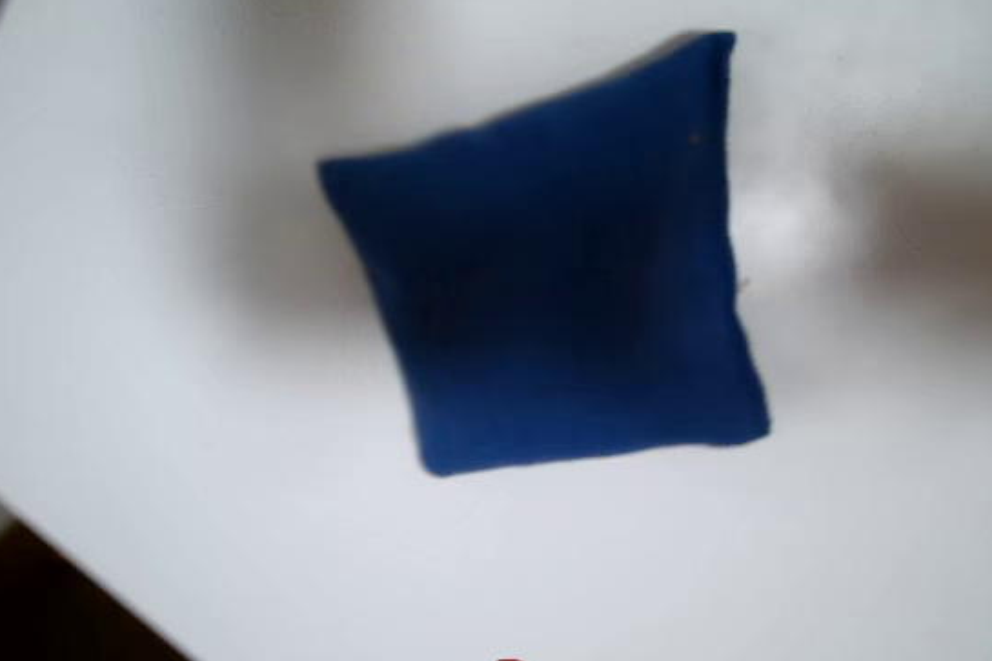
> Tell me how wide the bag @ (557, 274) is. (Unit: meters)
0.112 meters
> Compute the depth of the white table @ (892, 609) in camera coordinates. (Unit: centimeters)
22.7 centimeters
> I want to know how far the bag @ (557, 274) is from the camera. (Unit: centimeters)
20.2 centimeters
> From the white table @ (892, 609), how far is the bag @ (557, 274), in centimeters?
17.3 centimeters
